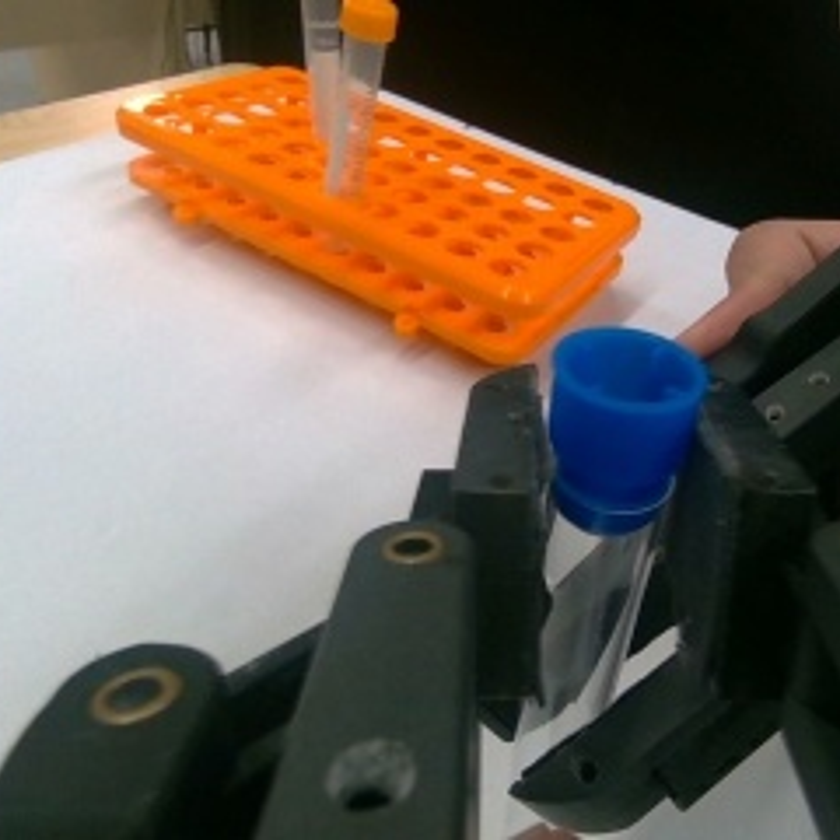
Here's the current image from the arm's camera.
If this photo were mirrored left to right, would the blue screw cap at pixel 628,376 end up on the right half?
No.
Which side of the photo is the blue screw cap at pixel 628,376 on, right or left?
Right.
